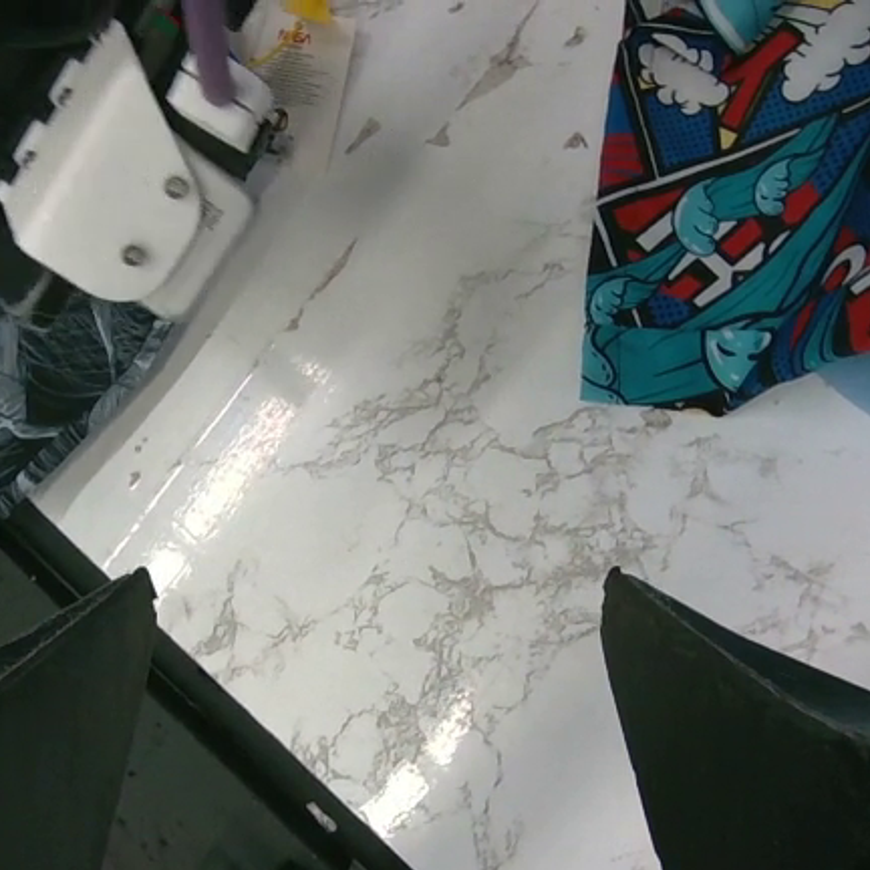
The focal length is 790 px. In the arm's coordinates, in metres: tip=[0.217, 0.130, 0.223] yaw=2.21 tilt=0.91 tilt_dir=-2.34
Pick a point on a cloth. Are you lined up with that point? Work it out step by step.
Cloth: at (804, 190)
Going straight down, the gripper lands at: (474, 546)
Offset right in the image ~ 0.138 m
Offset up in the image ~ 0.148 m
Image right, in the arm's axes = (cos(yaw), sin(yaw)) = (cos(2.21), sin(2.21)) = (-0.597, 0.803)
Image up, in the arm's axes = (-sin(yaw), cos(yaw)) = (-0.803, -0.597)
Move = offset right * image right + offset up * image up = 0.138 * (-0.597, 0.803) + 0.148 * (-0.803, -0.597) = (-0.201, 0.022) m
New position = tip + move = (0.217, 0.130) + (-0.201, 0.022) = (0.016, 0.152) m
Distance to move = sqrt((-0.201)**2 + 0.022**2) = 0.202 m
Lined up (within 0.02 m)? 0.202 >= 0.02, so no
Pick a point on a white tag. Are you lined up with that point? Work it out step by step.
White tag: at (299, 55)
Going straight down, the gripper lands at: (474, 546)
Offset right in the image ~ -0.080 m
Offset up in the image ~ 0.234 m
Image right, in the arm's axes = (cos(yaw), sin(yaw)) = (cos(2.21), sin(2.21)) = (-0.597, 0.803)
Image up, in the arm's axes = (-sin(yaw), cos(yaw)) = (-0.803, -0.597)
Move = offset right * image right + offset up * image up = -0.080 * (-0.597, 0.803) + 0.234 * (-0.803, -0.597) = (-0.140, -0.204) m
New position = tip + move = (0.217, 0.130) + (-0.140, -0.204) = (0.077, -0.074) m
Distance to move = sqrt((-0.140)**2 + (-0.204)**2) = 0.247 m
Lined up (within 0.02 m)? 0.247 >= 0.02, so no
